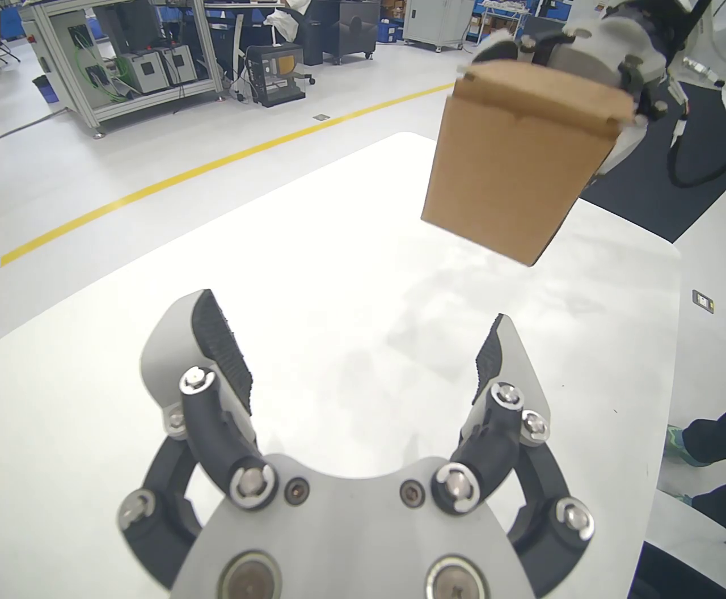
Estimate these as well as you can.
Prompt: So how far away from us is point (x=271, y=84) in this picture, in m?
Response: 2.37 m

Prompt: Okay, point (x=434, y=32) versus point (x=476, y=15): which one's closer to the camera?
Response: point (x=434, y=32)

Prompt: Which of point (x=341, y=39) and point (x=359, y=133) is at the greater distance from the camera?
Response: point (x=341, y=39)

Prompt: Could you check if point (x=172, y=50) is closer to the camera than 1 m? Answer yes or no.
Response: no

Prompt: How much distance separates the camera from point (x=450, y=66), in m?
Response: 3.84 m

